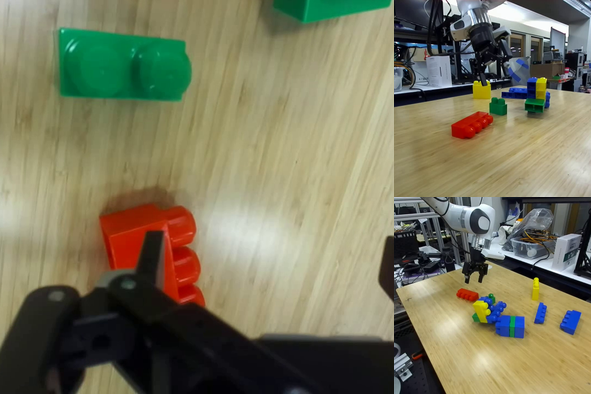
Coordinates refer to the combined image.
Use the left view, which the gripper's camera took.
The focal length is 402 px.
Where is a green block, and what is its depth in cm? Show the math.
Position in the image: (125, 65)
Edges: (58, 62), (191, 68)
Apparent size = sqrt((191 - 58)**2 + (68 - 62)**2) = 133 px
True size ~ 6.1 cm
Distance from the camera = focal length * true size / apparent size = 402 * 6.1 / 133 = 18.4 cm
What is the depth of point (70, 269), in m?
0.264
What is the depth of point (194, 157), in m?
0.271
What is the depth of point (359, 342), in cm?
9.6
